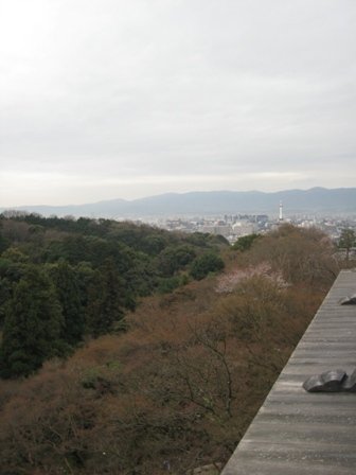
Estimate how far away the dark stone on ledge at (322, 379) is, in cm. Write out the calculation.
Edges: (303, 383), (345, 380)
Real size ≈ 25.8 cm
Size in the image = sqrt((345 - 303)^2 + (383 - 380)^2) = 42 px
Focal length ≈ 490 px
Distance from the camera = focal length * real size / size in the image = 490 * 25.8 / 42 = 301.0 cm
